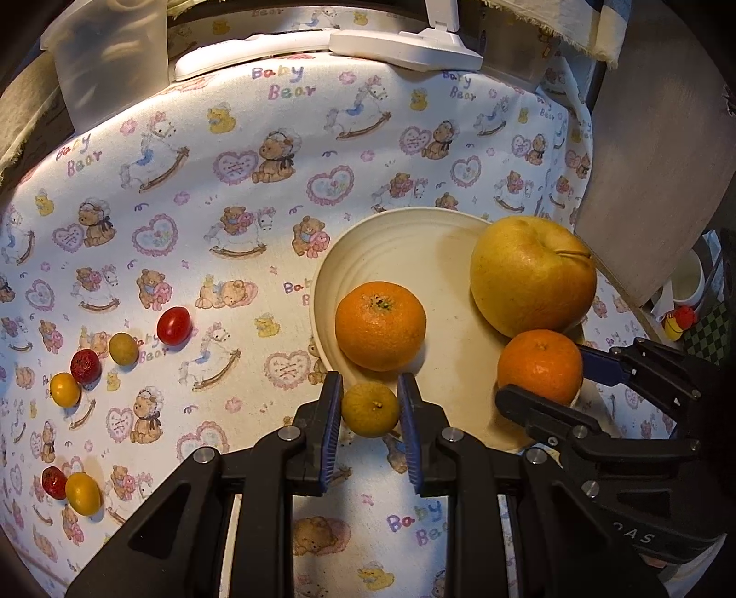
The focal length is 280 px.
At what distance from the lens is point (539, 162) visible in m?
0.238

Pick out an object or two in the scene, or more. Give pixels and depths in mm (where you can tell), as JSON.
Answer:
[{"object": "grey panel", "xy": [652, 161]}, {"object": "cream plate", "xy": [381, 248], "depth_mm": 215}, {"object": "translucent plastic tub", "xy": [110, 60]}, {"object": "mandarin", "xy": [379, 324], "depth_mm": 139}, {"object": "yellow apple", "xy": [531, 275], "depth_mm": 131}, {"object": "small yellow-green citrus", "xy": [370, 409], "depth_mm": 105}]

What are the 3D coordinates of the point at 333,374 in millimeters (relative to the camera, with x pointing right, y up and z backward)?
(-14, -28, -116)

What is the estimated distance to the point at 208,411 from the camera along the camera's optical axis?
0.142 meters

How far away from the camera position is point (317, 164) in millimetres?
173

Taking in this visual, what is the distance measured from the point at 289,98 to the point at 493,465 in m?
0.195

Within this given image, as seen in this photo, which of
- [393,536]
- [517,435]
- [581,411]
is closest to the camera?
[393,536]

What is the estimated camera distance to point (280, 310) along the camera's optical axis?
0.188m

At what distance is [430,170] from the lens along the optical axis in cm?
21.7

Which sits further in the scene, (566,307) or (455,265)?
(455,265)

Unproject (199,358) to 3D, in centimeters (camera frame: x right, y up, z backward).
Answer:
(-10.9, -3.4, -16.1)

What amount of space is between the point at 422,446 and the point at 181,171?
0.602 ft

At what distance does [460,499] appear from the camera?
0.053 m

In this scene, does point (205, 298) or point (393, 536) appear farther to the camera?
point (205, 298)

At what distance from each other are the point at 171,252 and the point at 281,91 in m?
0.131

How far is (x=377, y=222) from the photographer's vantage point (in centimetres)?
21.3

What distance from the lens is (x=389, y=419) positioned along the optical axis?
0.345ft

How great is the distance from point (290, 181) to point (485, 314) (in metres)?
0.157
